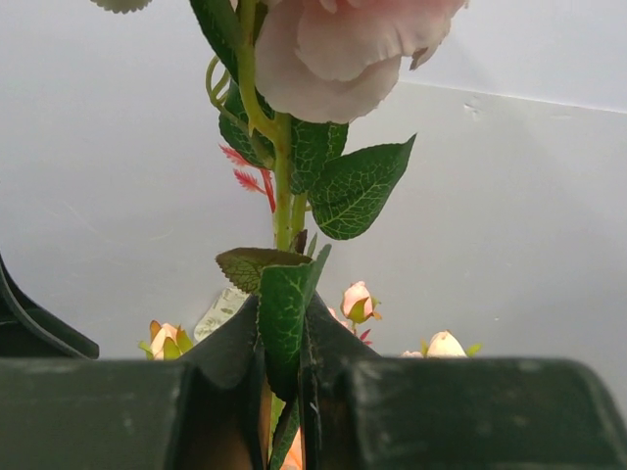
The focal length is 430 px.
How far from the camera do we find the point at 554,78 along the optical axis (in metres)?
0.599

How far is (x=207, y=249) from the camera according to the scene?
852 mm

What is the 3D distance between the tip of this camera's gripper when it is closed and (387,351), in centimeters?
79.5

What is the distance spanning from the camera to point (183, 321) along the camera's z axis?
86.6 centimetres

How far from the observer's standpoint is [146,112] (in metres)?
0.665

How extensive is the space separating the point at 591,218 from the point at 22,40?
0.795 metres

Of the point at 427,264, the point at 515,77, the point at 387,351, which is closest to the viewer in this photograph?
the point at 515,77

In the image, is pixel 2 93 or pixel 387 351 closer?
pixel 2 93

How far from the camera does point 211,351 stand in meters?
0.082

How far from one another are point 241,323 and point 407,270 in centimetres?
74.6

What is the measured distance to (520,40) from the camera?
61.5 cm

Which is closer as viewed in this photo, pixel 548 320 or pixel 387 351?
pixel 548 320

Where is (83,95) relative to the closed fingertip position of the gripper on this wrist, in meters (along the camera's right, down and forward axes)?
(-0.318, -0.220, 0.440)

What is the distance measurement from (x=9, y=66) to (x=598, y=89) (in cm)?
76.0

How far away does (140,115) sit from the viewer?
0.659m

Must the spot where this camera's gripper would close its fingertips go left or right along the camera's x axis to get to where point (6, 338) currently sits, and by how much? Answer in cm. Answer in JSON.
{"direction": "left", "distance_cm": 16.7}

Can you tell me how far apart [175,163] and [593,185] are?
643 millimetres

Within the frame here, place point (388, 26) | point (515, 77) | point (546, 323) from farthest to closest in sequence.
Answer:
point (546, 323), point (515, 77), point (388, 26)

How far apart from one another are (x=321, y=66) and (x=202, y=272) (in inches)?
32.34

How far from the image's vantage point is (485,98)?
0.661m

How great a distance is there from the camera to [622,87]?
55.7 cm

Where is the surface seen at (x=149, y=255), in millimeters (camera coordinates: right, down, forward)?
(-299, 37, 756)

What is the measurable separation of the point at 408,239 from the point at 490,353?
24.5 cm

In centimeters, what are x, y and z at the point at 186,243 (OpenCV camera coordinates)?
(-24.6, 1.6, 80.8)

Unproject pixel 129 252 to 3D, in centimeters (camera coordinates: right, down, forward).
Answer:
(-32.2, 3.0, 72.4)

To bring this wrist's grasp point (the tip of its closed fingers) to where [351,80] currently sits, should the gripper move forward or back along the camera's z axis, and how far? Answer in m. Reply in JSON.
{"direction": "back", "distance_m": 0.062}

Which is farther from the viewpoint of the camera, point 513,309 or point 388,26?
point 513,309
